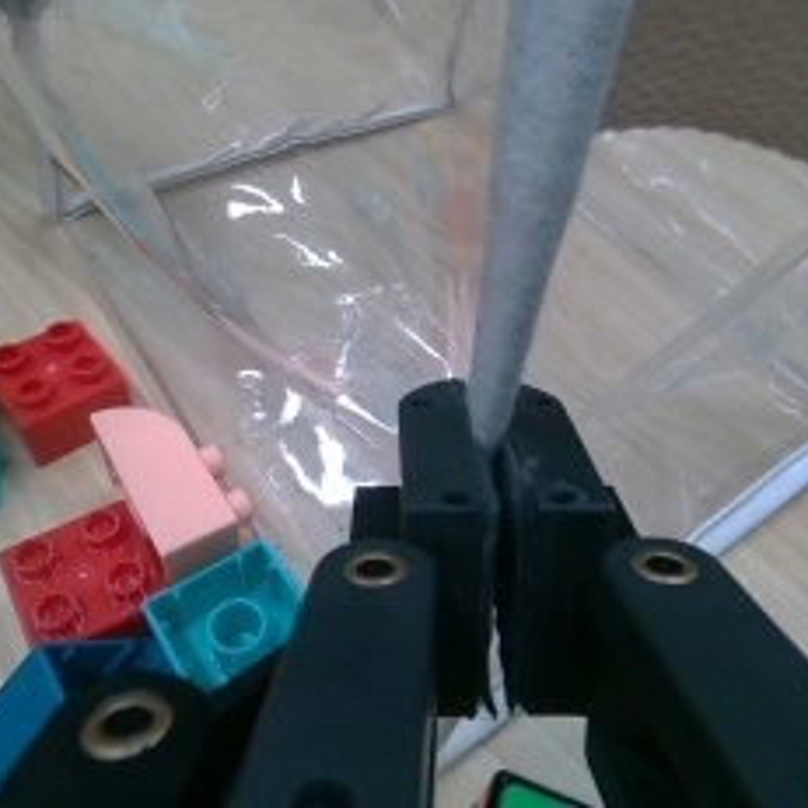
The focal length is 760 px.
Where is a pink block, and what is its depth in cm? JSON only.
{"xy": [187, 512], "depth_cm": 17.8}
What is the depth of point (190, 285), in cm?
27.6
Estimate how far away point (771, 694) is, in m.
0.053
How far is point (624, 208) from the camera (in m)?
0.339
